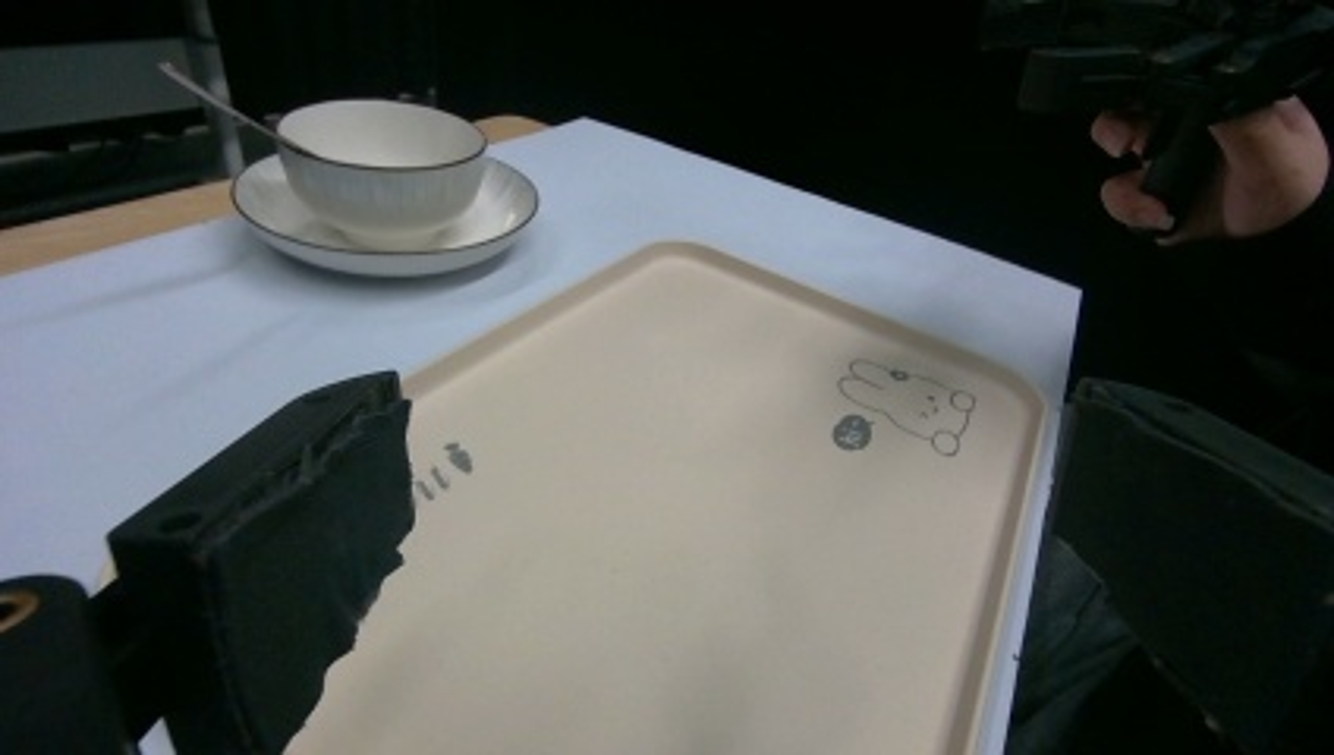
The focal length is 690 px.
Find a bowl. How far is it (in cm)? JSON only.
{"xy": [363, 136], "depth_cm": 43.0}
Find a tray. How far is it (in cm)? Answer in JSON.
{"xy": [725, 464], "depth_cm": 31.7}
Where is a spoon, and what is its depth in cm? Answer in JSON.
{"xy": [291, 146], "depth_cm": 35.8}
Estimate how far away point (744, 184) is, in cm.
62.8
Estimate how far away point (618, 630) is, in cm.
23.8
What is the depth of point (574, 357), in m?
0.36
